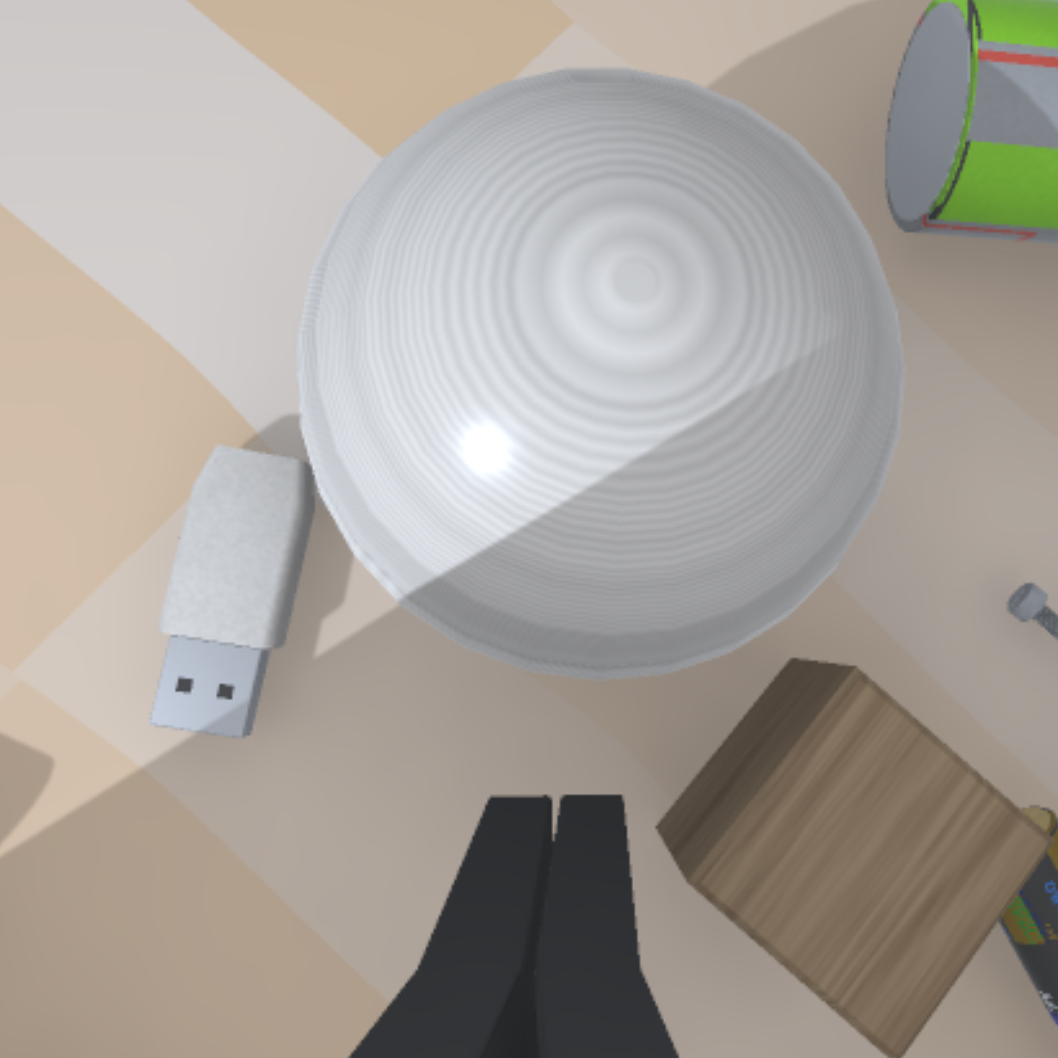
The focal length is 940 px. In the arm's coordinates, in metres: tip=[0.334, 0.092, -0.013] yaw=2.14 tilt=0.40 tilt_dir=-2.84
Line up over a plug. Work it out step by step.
Plug: at (233, 589)
Going straight down, the gripper lands at: (554, 825)
Offset right in the picture ≈ -0.043 m
Offset up in the picture ≈ 0.033 m
Picture right, in the arm's axes = (cos(yaw), sin(yaw)) = (cos(2.14), sin(2.14)) = (-0.539, 0.842)
Picture up, in the arm's axes = (-sin(yaw), cos(yaw)) = (-0.842, -0.539)
Move = offset right × picture right + offset up × picture up = -0.043 × (-0.539, 0.842) + 0.033 × (-0.842, -0.539) = (-0.005, -0.054) m
Goal = tip + move = (0.334, 0.092) + (-0.005, -0.054) = (0.329, 0.038) m
Length of the move = √((-0.005)² + (-0.054)²) = 0.054 m
Lined up already (within 0.02 m)? 0.054 ≥ 0.02, so no
